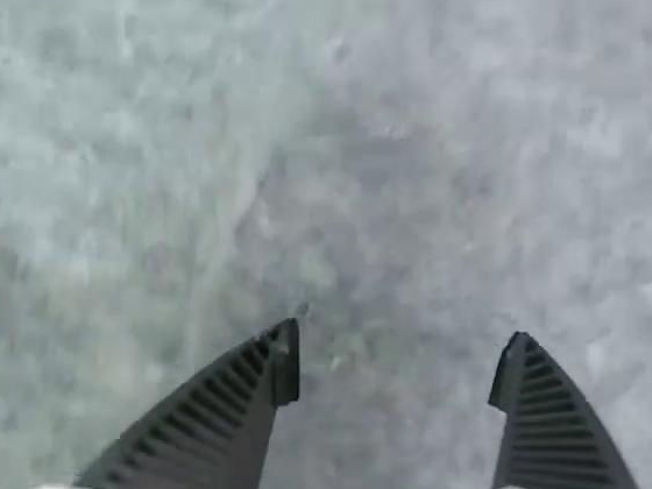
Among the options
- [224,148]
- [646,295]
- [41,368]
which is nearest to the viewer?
[41,368]

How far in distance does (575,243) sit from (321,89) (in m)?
0.100

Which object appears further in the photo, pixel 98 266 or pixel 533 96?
pixel 533 96

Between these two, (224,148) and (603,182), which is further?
(603,182)

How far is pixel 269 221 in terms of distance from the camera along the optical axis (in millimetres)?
148

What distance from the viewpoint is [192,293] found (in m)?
0.137

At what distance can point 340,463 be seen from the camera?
5.46 inches

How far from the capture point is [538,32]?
19.4cm

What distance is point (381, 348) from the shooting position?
5.88 inches

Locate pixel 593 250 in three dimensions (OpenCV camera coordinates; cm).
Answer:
(9.2, 0.2, 18.0)

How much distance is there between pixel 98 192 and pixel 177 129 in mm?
27

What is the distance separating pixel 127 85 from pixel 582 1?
17.3cm

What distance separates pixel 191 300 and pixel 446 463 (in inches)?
3.32

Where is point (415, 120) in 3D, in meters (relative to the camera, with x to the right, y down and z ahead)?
(0.029, -0.040, 0.170)

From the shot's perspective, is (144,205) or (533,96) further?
(533,96)

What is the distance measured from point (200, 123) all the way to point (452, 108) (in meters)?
0.082

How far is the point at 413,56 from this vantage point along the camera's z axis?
0.572 feet

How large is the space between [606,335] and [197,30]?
161 millimetres

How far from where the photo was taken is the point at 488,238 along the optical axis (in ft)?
0.553

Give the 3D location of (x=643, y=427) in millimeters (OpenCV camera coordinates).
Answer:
(105, 60, 171)

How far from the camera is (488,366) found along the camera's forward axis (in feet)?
0.520

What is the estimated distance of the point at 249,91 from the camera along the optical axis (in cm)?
15.5

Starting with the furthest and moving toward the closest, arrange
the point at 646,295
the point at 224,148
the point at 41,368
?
the point at 646,295 > the point at 224,148 > the point at 41,368
